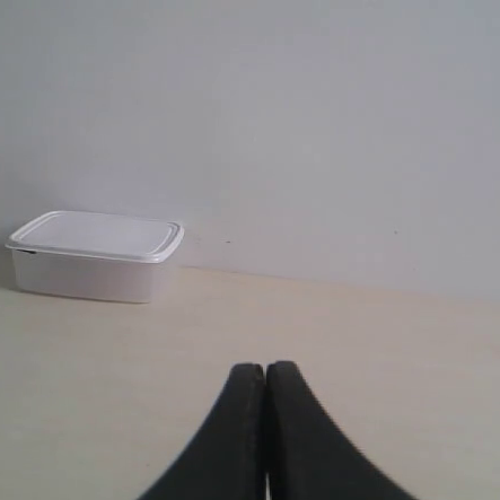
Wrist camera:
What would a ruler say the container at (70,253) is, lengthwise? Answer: 7.3in
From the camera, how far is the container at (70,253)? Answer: 24.5in
